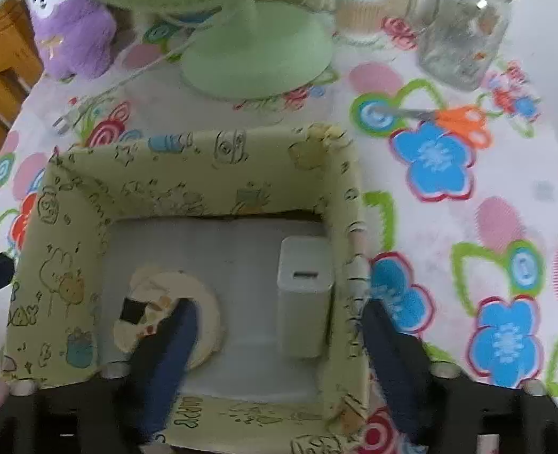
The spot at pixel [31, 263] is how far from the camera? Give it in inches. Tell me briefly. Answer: Estimated at 6.2 in.
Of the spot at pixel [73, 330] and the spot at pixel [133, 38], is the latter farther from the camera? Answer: Yep
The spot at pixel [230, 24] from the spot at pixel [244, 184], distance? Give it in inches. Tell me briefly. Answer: Just about 8.1 in.
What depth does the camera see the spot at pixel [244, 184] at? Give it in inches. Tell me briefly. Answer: Looks like 7.9 in.
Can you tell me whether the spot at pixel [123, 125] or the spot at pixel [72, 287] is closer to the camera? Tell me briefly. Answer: The nearer one is the spot at pixel [72, 287].
